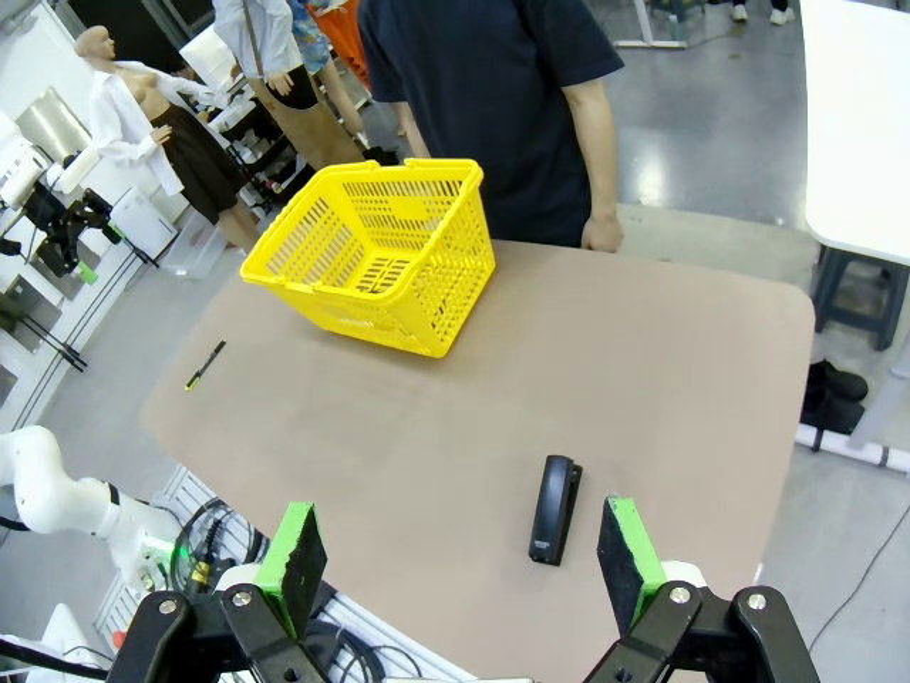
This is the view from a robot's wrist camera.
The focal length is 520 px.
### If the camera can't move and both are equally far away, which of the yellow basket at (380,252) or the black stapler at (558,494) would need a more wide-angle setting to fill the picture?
the yellow basket

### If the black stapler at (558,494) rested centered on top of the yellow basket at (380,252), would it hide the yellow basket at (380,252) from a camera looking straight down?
no

